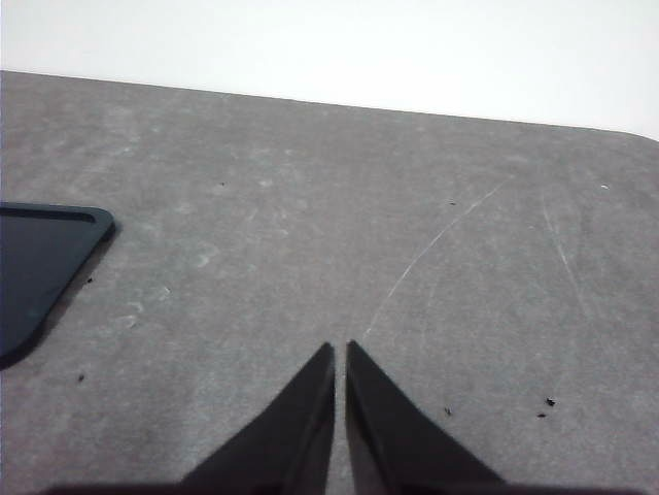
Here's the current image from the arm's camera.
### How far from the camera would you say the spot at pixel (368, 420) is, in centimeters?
Close to 8 cm.

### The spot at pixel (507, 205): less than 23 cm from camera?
no

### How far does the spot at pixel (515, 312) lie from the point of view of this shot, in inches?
Around 13 in.

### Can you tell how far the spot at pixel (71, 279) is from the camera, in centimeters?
Somewhere near 31 cm.

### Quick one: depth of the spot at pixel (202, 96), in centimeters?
That's 68 cm.

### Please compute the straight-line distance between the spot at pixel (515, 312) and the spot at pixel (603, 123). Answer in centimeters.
Best guess: 55 cm.

